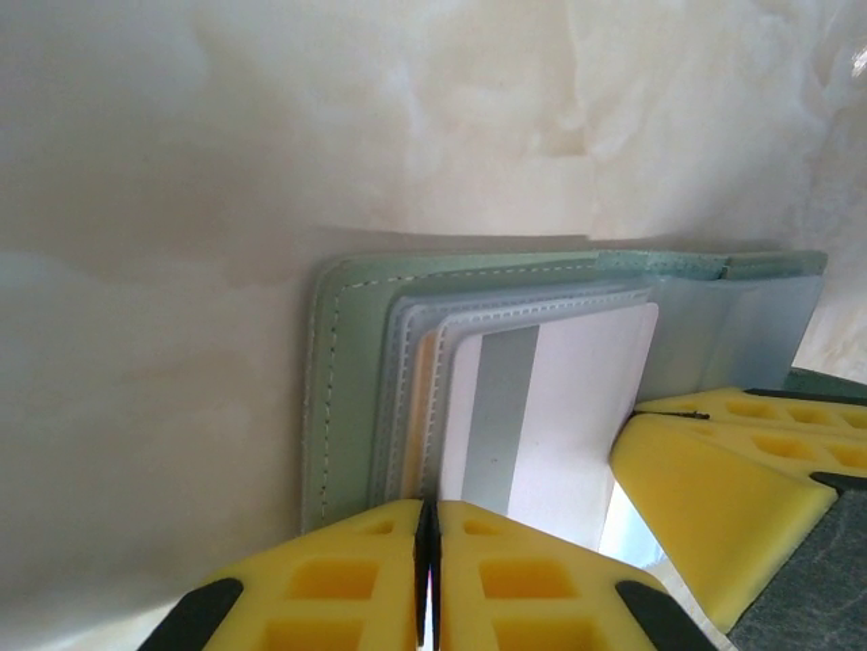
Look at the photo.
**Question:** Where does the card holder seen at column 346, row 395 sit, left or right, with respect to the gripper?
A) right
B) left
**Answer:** B) left

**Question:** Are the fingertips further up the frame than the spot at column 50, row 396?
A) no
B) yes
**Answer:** A) no

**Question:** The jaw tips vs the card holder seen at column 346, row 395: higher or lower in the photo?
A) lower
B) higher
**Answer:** A) lower

